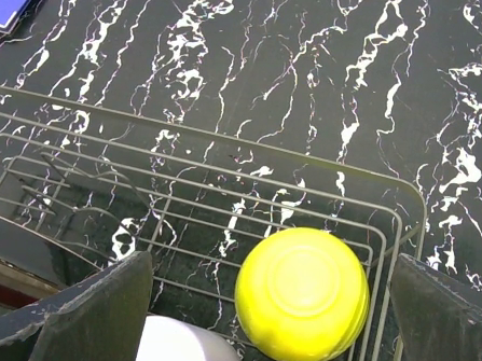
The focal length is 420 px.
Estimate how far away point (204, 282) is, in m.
0.385
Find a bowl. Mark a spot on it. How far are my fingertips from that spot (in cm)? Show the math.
Where the fingertips would meet: at (266, 264), depth ≈ 14.9 cm
Bowl: at (302, 286), depth ≈ 29.9 cm
Forward = object depth - fingertip depth = 29.9 - 14.9 = 15.0 cm
Right of the fingertips ≈ 2.3 cm
Down from the fingertips ≈ 3.5 cm
Distance = √(forward² + right² + down²) = √(15.0² + 2.3² + 3.5²) = 15.6 cm
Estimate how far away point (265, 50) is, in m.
0.494
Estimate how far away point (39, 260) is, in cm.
21.4
